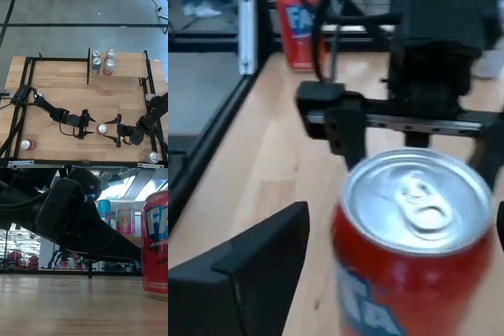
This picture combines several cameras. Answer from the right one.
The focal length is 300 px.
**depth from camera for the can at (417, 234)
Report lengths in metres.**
0.091 m

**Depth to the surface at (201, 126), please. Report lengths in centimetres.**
40.0 cm

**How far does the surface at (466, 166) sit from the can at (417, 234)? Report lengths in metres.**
0.040 m

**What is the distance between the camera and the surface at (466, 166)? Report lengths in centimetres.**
11.3 cm

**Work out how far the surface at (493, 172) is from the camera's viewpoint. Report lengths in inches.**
7.7 in

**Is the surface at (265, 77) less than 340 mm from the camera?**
no

